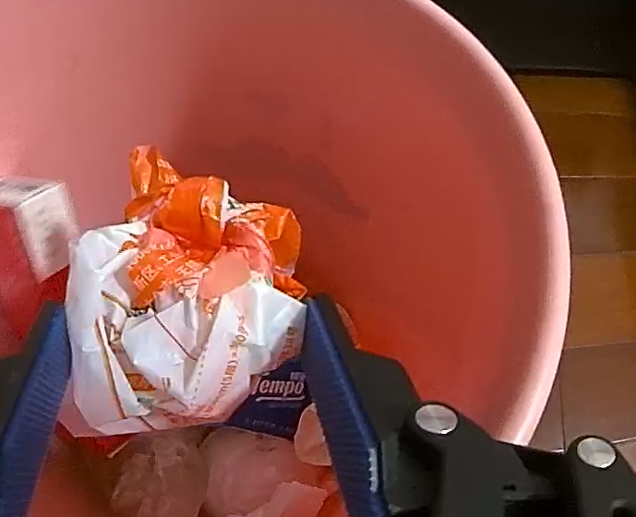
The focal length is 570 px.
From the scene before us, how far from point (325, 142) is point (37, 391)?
6.86 inches

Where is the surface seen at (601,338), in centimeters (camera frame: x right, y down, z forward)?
(35.4, 10.9, 64.0)

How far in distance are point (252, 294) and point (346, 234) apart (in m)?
0.16

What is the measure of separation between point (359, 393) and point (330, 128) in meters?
0.15

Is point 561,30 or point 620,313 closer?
point 620,313

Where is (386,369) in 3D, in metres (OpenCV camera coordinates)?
(0.013, 0.020, 0.101)

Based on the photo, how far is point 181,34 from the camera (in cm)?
20.9

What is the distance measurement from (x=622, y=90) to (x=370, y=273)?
30.97 inches

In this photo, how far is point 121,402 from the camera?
110 millimetres

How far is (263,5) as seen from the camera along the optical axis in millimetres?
193

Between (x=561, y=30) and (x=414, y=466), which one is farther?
(x=561, y=30)

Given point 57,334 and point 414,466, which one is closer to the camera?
point 414,466

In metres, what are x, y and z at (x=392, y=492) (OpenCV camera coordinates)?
(0.012, 0.033, 0.076)

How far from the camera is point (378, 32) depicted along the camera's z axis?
0.17 m

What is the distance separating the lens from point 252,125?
24.9 cm

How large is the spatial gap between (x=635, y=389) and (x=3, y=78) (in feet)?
2.32

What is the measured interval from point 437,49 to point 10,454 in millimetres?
148

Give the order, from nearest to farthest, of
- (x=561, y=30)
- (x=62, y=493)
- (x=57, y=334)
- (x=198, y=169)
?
(x=57, y=334), (x=62, y=493), (x=198, y=169), (x=561, y=30)

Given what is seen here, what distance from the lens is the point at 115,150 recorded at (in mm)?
252

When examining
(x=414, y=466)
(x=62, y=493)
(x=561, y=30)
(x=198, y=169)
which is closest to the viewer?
(x=414, y=466)

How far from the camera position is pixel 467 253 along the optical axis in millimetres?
169

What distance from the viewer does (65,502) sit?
230 mm

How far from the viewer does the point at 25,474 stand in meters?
0.08
